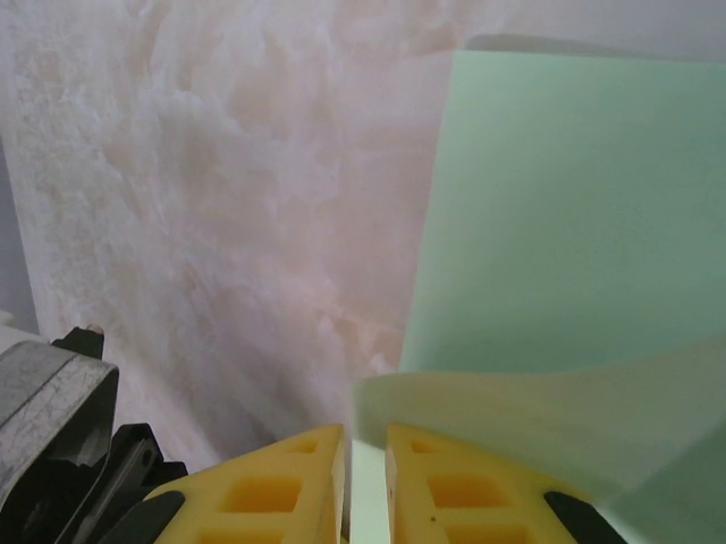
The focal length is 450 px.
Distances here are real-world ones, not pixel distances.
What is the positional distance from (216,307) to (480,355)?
0.117 meters

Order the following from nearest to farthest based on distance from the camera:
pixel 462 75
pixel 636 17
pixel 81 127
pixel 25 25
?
pixel 636 17, pixel 462 75, pixel 81 127, pixel 25 25

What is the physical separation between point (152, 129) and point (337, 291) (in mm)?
120

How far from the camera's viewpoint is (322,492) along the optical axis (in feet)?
0.208

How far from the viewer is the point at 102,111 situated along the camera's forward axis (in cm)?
21.9

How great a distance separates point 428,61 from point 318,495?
0.274ft

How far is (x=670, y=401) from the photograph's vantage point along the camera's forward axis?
74mm

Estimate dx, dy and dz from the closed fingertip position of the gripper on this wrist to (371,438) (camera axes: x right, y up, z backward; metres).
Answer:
(0.002, -0.010, -0.033)

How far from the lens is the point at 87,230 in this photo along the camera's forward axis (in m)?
0.275

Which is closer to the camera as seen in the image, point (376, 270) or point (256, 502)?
point (256, 502)

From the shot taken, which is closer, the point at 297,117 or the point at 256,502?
the point at 256,502

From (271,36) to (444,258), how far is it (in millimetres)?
80

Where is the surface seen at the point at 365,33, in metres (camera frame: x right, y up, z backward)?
(0.001, 0.056, -0.101)

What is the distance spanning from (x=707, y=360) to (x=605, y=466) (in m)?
0.027

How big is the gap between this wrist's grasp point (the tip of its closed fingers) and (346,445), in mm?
47

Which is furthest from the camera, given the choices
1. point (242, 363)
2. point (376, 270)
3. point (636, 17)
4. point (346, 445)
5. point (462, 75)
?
point (242, 363)

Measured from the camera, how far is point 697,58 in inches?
2.49

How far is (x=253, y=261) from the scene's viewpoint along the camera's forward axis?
0.152 metres

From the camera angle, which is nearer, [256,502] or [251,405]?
[256,502]

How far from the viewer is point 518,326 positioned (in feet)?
0.295

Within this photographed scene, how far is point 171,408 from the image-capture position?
0.237 m

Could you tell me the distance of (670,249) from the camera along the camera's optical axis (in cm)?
7.0

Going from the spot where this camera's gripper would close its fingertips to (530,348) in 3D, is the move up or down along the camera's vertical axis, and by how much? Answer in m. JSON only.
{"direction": "up", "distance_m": 0.021}

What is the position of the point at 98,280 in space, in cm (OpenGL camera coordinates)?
(-16.9, -0.2, -28.2)

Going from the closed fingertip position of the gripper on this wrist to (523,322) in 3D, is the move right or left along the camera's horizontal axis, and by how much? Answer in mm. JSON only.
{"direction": "right", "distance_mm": 31}

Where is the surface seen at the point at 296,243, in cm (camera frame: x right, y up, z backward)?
(-2.0, 1.0, -13.4)

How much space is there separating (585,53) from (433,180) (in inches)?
1.42
